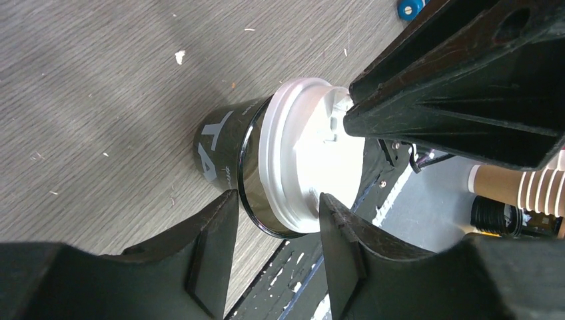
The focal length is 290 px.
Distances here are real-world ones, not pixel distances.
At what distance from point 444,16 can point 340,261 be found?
0.327 ft

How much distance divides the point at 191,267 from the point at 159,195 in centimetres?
15.1

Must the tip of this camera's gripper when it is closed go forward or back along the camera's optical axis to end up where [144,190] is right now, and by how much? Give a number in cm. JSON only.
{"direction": "forward", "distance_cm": 5.1}

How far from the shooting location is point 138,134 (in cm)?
19.3

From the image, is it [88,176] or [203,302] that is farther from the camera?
[88,176]

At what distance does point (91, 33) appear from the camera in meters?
0.168

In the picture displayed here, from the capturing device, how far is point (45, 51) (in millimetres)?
157

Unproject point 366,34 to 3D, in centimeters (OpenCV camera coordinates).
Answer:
(9.7, -14.8, 33.2)

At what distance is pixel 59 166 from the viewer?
16.8 centimetres

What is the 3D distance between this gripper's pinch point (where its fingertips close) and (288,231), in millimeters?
24

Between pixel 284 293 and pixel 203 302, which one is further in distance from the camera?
pixel 284 293

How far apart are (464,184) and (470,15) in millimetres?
601

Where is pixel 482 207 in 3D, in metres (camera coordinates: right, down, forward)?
(0.449, 0.103, 0.641)

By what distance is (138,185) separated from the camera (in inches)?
7.76

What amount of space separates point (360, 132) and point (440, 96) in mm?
38

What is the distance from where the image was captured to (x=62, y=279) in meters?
0.034

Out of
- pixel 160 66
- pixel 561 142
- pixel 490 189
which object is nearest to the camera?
pixel 561 142

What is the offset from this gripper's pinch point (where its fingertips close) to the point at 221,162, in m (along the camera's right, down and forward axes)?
(-0.032, -0.018, 0.016)

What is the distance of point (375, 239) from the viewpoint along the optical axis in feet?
0.274

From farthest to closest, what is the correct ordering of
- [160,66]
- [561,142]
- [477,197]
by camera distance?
[477,197] → [160,66] → [561,142]

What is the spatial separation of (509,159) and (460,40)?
0.180 ft

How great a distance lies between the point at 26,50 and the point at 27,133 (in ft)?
0.144

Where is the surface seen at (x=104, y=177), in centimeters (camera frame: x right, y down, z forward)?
(-11.4, 1.0, 18.3)

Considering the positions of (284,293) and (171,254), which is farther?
(284,293)

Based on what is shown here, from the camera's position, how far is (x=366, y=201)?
0.374 m

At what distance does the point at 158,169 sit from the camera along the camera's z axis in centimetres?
20.4

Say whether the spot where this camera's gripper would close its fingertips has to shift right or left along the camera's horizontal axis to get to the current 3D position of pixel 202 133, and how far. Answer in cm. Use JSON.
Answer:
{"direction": "left", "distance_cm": 5.2}
